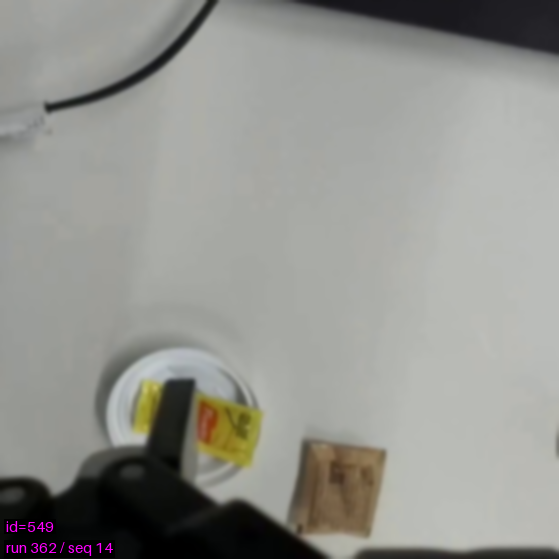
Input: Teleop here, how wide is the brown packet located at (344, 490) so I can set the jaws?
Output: 5.1 cm
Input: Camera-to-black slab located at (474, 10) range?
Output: 33.3 cm
